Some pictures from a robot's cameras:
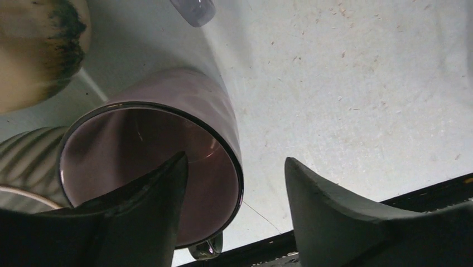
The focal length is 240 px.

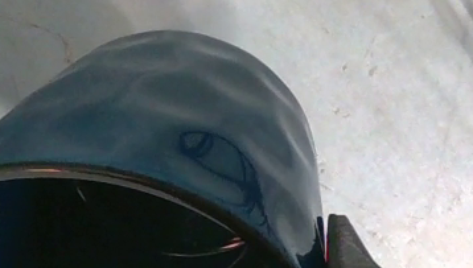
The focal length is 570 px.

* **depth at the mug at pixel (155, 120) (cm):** 11.1
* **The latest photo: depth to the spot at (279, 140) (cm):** 12.7
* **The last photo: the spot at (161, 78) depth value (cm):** 12.6
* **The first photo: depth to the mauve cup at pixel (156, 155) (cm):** 19.9
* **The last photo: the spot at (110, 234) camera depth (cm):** 17.2
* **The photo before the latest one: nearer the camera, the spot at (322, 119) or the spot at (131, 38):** spot at (131, 38)
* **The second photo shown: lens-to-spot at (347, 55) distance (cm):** 20.8
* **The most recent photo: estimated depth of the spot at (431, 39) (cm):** 20.7
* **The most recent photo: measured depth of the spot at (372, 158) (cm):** 22.2
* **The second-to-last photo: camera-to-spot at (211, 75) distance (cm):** 17.7
